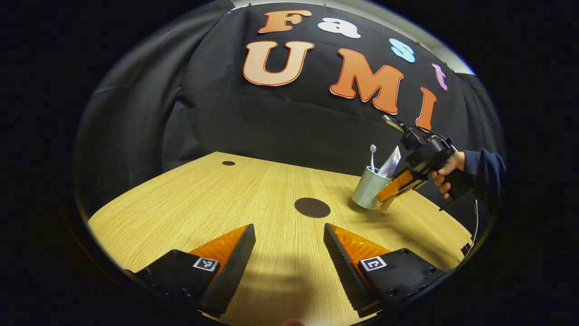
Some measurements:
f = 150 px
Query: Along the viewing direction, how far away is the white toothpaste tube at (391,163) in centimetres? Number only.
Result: 31.3
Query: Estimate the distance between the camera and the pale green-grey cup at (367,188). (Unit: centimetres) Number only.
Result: 32.7
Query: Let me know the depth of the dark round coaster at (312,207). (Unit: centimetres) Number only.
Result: 35.7
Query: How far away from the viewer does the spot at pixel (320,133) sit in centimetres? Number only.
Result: 63.6
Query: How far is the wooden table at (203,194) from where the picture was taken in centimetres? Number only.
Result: 30.9
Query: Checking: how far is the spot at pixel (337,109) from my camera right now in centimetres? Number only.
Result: 58.2
